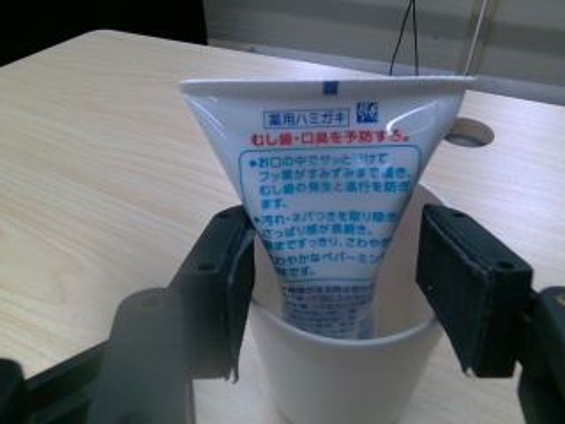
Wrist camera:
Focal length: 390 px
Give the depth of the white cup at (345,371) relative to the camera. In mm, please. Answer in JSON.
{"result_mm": 89}
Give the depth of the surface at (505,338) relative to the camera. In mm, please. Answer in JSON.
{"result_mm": 67}
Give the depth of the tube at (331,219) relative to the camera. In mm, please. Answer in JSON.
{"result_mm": 84}
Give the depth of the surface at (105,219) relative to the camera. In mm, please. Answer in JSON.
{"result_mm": 280}
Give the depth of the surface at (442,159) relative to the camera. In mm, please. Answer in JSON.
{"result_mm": 306}
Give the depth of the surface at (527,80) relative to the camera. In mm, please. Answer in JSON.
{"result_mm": 1261}
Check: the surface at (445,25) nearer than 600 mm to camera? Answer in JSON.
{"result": false}
